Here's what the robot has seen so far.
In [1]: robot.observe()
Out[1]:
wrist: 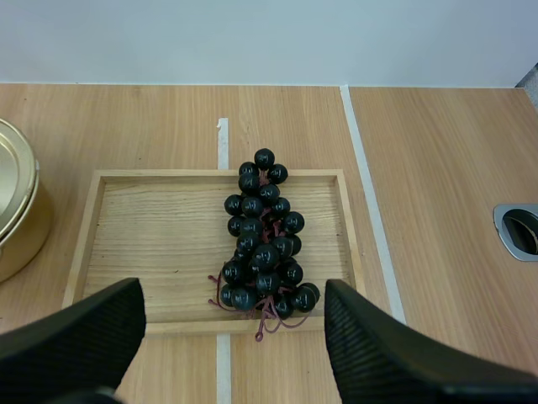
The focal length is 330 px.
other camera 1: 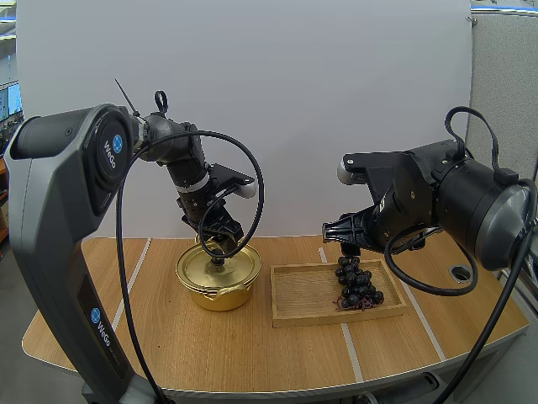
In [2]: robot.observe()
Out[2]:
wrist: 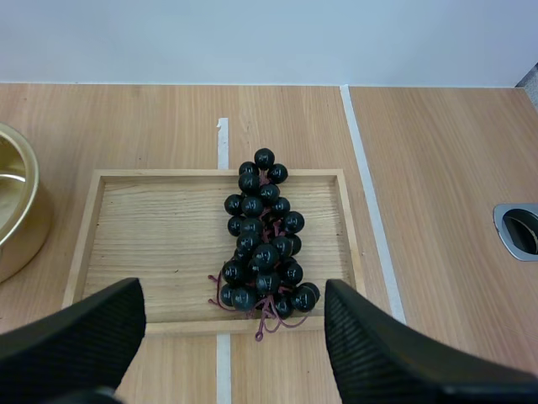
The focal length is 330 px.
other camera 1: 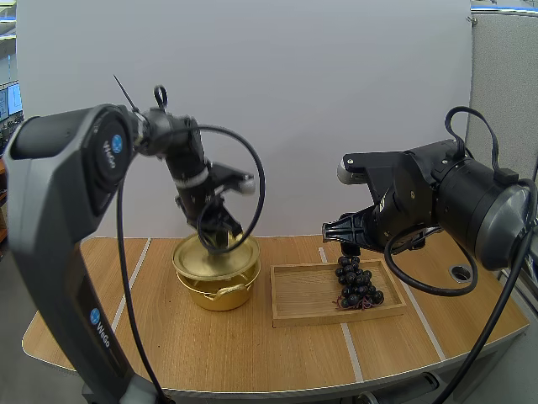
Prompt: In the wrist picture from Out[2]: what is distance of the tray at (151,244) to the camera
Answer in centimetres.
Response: around 31.9cm

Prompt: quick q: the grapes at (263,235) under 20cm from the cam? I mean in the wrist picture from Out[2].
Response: nope

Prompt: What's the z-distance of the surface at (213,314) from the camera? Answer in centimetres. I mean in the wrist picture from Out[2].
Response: around 29.2cm

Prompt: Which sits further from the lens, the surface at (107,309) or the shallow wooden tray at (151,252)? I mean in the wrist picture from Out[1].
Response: the shallow wooden tray at (151,252)

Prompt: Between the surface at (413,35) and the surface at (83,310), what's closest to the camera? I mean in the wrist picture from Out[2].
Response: the surface at (83,310)

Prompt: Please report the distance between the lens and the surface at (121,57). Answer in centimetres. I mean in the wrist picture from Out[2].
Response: around 38.9cm

